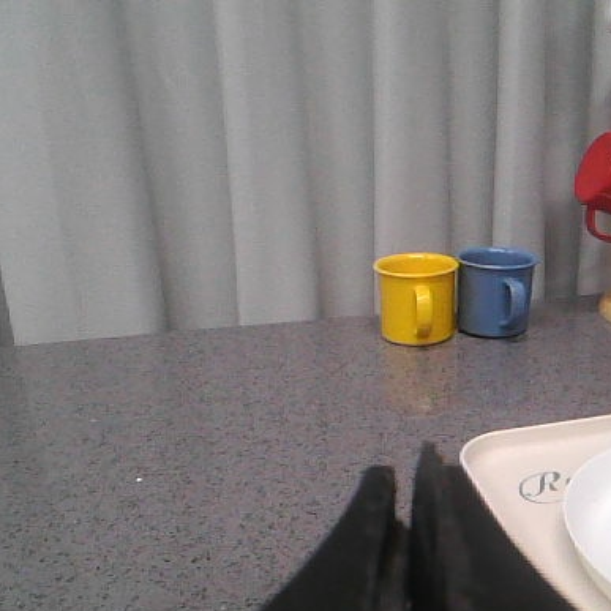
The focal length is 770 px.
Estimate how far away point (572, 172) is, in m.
0.799
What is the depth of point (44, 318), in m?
0.709
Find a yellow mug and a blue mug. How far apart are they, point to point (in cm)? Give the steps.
Yellow mug: pixel (414, 280), depth ≈ 66.5 cm
Blue mug: pixel (496, 275), depth ≈ 68.5 cm
Gap across the image ≈ 7.3 cm
Depth gap = 68.5 − 66.5 = 2.0 cm
Distance = √(gap across the image² + depth gap²) = √(7.3² + 2.0²) = 7.6 cm
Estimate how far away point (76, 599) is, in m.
0.376
